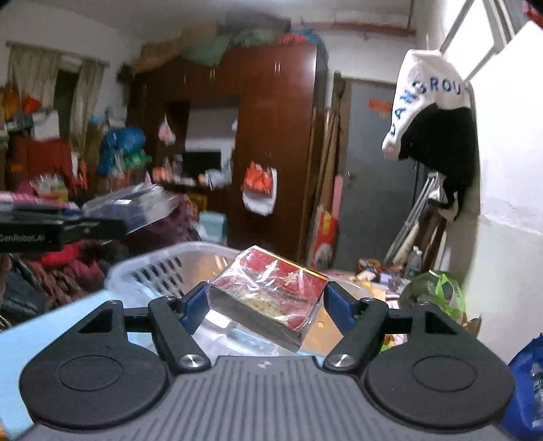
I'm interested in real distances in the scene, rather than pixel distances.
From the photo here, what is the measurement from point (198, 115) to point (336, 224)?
2308 mm

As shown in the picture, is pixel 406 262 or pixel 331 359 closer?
pixel 331 359

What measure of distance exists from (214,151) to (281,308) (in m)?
3.028

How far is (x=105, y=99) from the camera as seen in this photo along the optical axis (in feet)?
9.417

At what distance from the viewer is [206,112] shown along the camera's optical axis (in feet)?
10.053

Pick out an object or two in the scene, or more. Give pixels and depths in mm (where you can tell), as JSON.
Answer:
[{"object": "white basket", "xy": [162, 267], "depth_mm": 329}, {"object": "blue table", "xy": [40, 332]}]

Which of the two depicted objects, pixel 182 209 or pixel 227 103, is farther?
pixel 227 103

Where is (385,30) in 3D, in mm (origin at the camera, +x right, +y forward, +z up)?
(1331, 2002, 2250)

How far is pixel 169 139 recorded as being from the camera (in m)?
2.999

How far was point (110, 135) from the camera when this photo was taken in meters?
2.709

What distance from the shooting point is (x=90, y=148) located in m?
2.822

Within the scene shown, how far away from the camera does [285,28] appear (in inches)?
88.48

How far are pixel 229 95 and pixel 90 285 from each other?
232.5 centimetres

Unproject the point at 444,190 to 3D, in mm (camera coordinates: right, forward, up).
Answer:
(806, 952, 170)

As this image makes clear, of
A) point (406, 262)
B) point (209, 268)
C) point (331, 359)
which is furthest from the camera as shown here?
point (406, 262)

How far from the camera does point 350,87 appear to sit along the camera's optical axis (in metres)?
2.316

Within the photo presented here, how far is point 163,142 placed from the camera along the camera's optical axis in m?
2.947

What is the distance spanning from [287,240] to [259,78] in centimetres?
167.5
